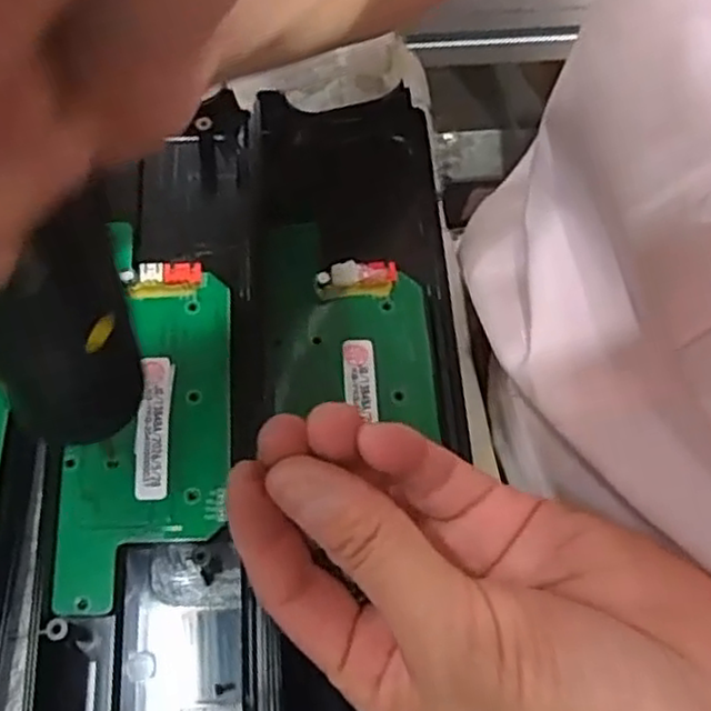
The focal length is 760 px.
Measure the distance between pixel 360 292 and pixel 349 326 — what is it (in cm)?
1.3

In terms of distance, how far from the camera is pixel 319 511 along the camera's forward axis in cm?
16.6

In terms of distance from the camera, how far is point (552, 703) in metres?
0.152

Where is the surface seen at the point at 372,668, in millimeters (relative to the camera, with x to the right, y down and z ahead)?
(4, 77, 186)

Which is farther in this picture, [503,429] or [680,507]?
[503,429]

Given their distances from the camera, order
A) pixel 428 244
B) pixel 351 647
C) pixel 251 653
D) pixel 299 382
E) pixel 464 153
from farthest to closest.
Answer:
pixel 464 153 → pixel 428 244 → pixel 299 382 → pixel 251 653 → pixel 351 647

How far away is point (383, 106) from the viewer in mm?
310

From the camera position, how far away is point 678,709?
0.508ft

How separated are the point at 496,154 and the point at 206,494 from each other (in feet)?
3.167

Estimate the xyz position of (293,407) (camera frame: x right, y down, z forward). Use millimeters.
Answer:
(-21, 18, 257)

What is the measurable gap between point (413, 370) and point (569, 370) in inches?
2.38

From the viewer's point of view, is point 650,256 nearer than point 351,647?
Yes

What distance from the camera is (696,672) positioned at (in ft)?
0.532

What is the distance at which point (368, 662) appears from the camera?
18.6cm

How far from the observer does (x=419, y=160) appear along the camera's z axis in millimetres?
306

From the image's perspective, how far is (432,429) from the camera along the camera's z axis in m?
0.259

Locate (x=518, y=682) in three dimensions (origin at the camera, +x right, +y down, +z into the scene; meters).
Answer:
(0.032, 0.065, 0.153)

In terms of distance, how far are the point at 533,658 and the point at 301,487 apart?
58 millimetres

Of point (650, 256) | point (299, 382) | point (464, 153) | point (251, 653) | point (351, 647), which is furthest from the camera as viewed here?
point (464, 153)

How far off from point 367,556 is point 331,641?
0.037m

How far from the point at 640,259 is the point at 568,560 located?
2.84 inches

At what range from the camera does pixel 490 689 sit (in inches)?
6.11
